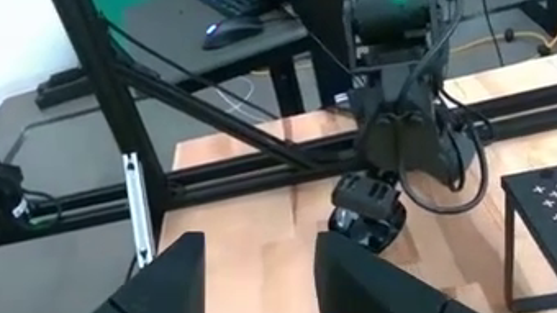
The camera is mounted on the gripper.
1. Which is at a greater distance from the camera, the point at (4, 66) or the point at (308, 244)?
the point at (4, 66)
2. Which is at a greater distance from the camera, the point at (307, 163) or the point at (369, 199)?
the point at (307, 163)
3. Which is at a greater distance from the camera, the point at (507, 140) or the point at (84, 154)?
the point at (84, 154)
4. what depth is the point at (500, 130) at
~729 millimetres
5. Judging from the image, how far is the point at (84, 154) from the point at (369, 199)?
~2437 millimetres
